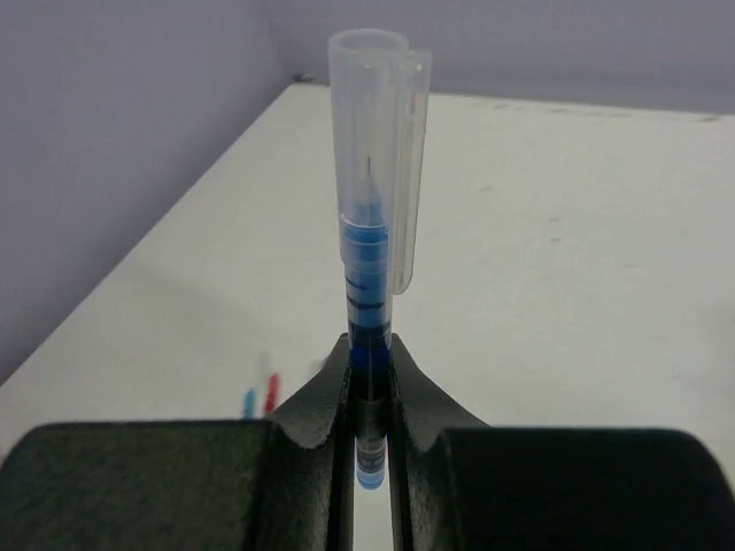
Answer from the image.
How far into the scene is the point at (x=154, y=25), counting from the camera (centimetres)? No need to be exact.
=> 66
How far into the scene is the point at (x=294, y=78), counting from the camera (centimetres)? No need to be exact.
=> 87
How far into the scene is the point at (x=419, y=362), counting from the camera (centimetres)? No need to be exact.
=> 41
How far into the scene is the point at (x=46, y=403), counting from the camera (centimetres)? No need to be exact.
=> 55
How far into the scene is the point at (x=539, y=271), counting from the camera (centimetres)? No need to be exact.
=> 43
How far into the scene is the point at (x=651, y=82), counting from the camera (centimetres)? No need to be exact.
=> 52
